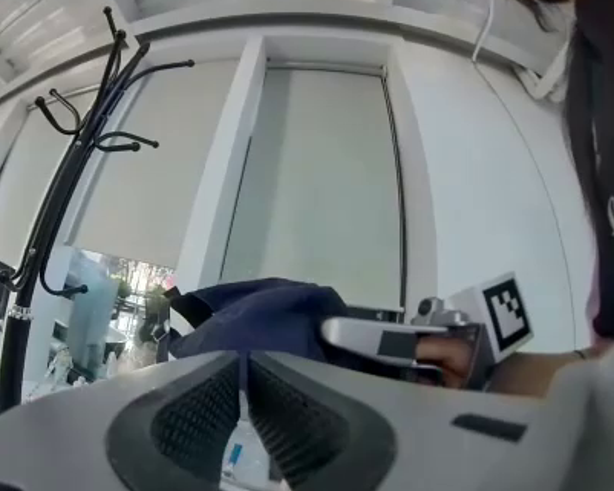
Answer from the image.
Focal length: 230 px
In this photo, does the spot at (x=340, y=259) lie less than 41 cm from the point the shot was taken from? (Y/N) N.
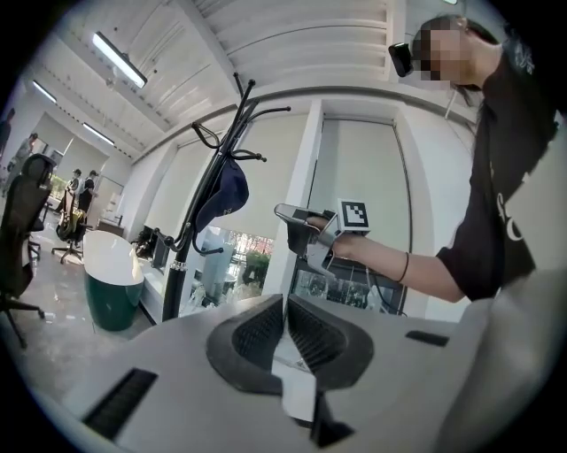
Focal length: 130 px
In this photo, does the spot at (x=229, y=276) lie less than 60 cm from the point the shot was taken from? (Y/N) N.
